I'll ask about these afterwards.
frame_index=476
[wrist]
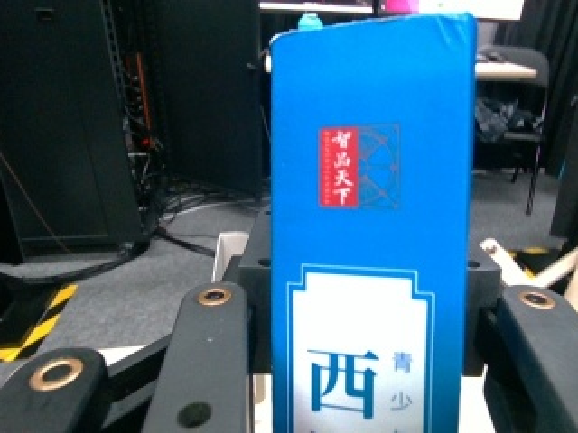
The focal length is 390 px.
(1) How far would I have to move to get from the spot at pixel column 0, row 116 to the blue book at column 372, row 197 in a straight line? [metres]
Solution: Roughly 1.56 meters.
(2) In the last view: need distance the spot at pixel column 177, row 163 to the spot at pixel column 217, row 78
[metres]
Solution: Roughly 0.54 meters.
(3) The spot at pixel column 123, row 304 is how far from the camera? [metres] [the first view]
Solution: Roughly 1.34 meters.
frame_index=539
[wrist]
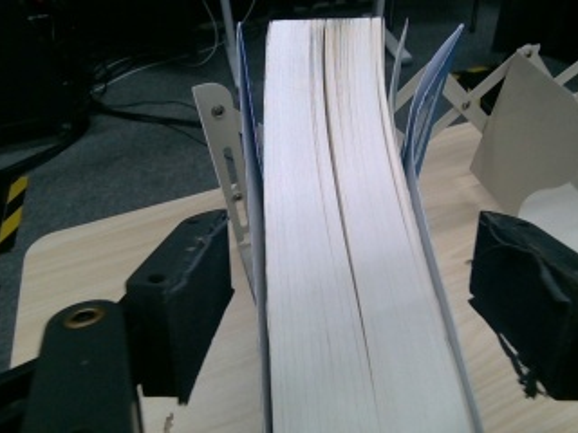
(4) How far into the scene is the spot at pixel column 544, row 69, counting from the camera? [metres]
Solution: Roughly 0.31 meters.
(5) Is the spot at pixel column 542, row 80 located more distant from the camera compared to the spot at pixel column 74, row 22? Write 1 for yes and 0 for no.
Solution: 0
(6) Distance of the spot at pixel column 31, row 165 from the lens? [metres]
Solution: Roughly 1.40 meters.
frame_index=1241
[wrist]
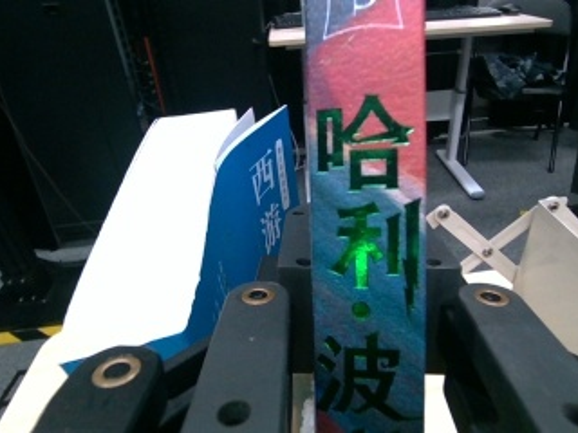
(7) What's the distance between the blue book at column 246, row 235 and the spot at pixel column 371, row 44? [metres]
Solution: Roughly 0.14 meters.
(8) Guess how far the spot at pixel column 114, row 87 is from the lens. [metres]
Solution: Roughly 1.37 meters.
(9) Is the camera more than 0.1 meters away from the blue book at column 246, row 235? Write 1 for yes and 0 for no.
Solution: 1
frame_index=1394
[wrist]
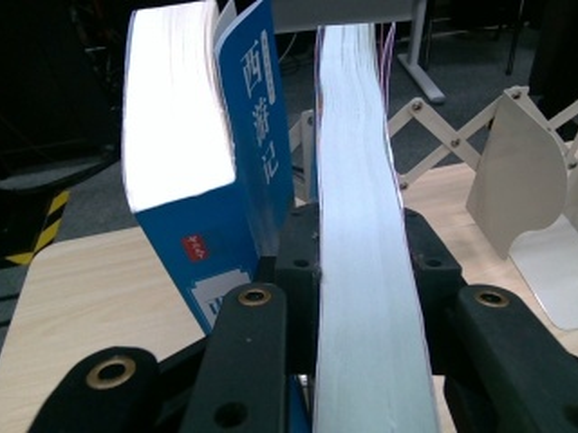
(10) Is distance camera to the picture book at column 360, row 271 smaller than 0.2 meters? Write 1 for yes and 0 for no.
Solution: 1
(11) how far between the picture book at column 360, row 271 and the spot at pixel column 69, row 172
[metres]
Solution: Roughly 1.70 meters.
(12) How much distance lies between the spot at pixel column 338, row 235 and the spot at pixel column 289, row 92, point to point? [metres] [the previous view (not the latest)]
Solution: Roughly 1.88 meters.
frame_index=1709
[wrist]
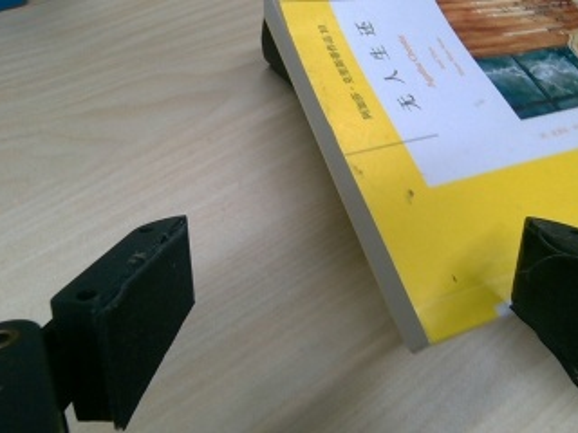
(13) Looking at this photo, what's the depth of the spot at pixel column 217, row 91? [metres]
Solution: Roughly 0.20 meters.
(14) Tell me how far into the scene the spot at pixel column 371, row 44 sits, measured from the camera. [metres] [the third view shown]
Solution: Roughly 0.06 meters.
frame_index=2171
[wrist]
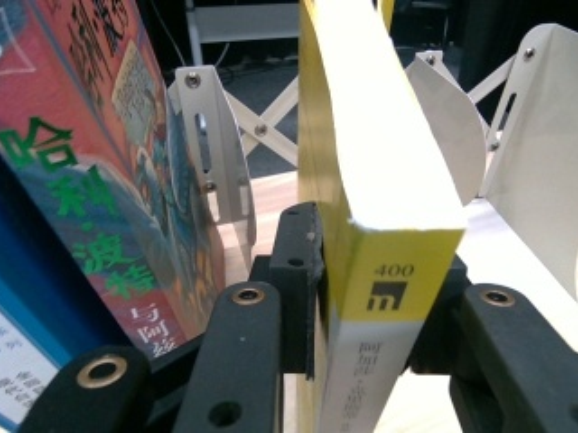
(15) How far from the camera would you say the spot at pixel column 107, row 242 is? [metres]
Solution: Roughly 0.10 meters.
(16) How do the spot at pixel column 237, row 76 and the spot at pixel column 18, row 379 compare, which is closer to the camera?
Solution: The spot at pixel column 18, row 379.
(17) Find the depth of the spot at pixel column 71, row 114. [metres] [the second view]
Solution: Roughly 1.47 meters.
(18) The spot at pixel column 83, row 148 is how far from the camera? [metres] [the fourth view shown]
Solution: Roughly 1.57 meters.
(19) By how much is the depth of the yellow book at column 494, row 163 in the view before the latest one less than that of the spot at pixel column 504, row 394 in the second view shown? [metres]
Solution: 0.16 meters.
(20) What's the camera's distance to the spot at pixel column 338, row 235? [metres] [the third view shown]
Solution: Roughly 0.06 meters.
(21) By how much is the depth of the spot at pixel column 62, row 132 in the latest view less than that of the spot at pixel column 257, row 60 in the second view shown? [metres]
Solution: 1.71 meters.
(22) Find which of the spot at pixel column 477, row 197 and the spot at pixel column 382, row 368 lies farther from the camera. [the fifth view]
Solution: The spot at pixel column 382, row 368.
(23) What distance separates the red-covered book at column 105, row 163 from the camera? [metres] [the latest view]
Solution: Roughly 0.10 meters.
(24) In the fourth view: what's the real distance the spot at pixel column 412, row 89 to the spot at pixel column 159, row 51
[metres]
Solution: Roughly 1.83 meters.
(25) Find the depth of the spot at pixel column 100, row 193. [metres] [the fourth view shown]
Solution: Roughly 1.45 meters.
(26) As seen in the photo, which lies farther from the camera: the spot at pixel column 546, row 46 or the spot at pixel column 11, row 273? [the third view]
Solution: The spot at pixel column 546, row 46.
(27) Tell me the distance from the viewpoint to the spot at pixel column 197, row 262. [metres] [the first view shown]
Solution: Roughly 1.54 meters.
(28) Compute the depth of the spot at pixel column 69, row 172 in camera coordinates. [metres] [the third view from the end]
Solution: Roughly 1.54 meters.
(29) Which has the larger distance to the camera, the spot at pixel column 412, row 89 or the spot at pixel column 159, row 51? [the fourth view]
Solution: The spot at pixel column 412, row 89.
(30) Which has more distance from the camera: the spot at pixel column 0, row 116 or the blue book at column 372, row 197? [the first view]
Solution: The spot at pixel column 0, row 116.
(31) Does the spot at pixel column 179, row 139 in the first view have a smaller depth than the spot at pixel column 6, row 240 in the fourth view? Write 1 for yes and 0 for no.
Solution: 0
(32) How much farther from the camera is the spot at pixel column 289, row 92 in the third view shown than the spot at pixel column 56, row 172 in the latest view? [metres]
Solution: 1.77 meters.
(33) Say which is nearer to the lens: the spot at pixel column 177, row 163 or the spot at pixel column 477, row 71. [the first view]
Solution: The spot at pixel column 477, row 71.
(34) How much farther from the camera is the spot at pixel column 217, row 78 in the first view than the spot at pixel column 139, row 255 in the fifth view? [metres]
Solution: 1.57 meters.
